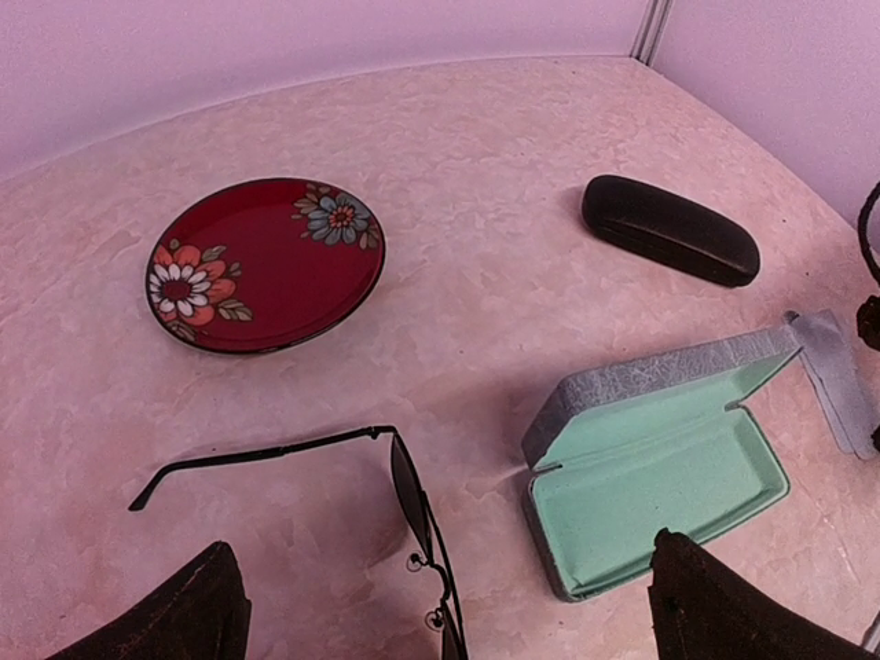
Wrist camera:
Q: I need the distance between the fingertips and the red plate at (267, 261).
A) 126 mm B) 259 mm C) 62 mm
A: B
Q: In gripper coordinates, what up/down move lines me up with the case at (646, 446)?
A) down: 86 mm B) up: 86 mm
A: A
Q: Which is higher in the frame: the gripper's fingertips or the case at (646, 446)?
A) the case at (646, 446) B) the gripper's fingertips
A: A
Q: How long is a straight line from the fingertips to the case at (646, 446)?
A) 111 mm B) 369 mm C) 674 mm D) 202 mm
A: D
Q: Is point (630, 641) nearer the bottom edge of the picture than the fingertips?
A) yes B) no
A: A
